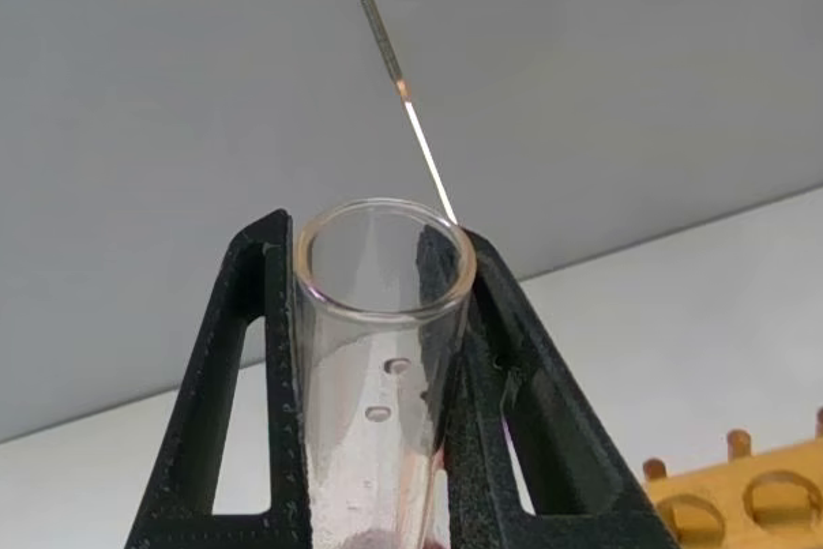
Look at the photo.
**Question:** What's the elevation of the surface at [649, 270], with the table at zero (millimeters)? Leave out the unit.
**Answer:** 0

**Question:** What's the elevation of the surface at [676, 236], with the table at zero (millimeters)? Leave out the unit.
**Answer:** 0

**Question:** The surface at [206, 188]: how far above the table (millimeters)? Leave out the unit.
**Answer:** 130

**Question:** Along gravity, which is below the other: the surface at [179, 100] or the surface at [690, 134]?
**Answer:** surface at [690, 134]

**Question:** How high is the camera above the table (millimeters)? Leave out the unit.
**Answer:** 373

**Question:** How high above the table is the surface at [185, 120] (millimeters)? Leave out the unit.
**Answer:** 171

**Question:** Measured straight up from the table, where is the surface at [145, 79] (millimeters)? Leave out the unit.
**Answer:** 198

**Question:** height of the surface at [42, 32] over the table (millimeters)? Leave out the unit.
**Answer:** 237

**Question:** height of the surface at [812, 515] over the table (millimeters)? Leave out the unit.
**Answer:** 81

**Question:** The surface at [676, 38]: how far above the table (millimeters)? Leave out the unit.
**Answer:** 119

